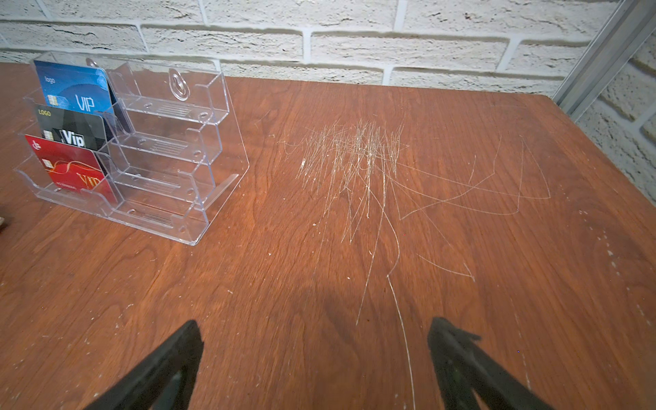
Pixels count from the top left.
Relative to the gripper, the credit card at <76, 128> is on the left.
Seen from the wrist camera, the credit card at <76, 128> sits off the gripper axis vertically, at 5.0 cm up.
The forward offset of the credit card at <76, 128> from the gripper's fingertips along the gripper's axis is 14.8 cm.
